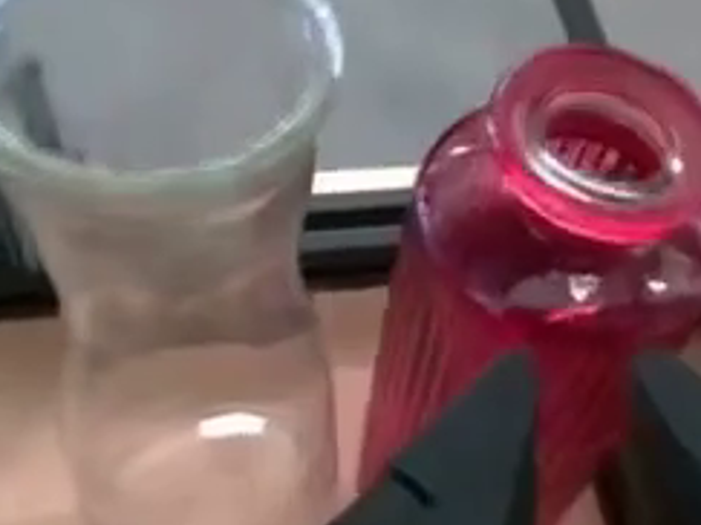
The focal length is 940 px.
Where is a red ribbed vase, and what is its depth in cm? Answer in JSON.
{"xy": [546, 258], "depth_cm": 13.4}
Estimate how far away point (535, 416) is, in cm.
8.6
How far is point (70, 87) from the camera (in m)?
0.121
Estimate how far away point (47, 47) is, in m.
0.117
